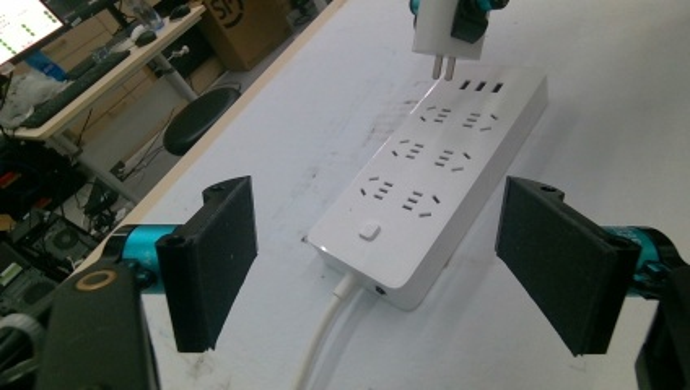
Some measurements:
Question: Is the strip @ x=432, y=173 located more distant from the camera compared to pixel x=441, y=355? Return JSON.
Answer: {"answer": true}

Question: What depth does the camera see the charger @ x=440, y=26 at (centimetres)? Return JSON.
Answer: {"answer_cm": 22}

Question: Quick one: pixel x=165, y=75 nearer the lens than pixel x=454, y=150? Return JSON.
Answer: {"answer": false}

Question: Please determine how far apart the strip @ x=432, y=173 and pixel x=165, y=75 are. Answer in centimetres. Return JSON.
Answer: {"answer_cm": 184}

